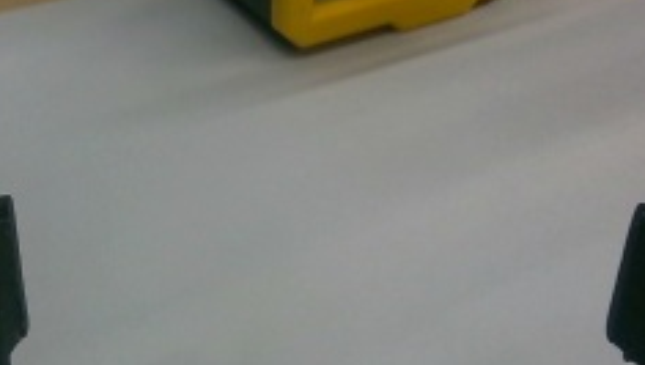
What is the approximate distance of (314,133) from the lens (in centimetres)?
28.4

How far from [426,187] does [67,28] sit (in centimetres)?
24.7

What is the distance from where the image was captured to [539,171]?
26.8 centimetres

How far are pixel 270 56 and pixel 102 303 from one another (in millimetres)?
182

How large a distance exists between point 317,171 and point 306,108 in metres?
0.049

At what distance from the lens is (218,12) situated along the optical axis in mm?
378

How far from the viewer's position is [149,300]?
0.677 ft

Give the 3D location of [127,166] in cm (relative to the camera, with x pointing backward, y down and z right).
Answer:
(-26.2, -0.7, -8.8)

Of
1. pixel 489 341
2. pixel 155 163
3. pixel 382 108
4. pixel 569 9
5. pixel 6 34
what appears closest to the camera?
pixel 489 341

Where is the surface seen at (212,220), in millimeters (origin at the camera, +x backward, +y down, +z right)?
(-238, 16, -45)

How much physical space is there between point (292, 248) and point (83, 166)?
0.107 m

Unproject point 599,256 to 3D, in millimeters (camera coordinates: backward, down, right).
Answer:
(-231, 28, 102)

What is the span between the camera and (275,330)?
19.9 cm

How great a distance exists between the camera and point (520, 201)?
25.2 centimetres

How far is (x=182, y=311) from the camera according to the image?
0.668 feet

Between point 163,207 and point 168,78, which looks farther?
point 168,78

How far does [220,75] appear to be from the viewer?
32.2cm

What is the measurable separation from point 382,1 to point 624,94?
5.21 inches

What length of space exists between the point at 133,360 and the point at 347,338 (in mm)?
71

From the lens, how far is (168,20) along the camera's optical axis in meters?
0.369

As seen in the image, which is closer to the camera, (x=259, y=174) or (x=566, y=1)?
(x=259, y=174)

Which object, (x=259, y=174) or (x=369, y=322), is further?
(x=259, y=174)

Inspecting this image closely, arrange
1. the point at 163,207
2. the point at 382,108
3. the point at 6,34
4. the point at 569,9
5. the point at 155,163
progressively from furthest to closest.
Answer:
the point at 569,9 → the point at 6,34 → the point at 382,108 → the point at 155,163 → the point at 163,207
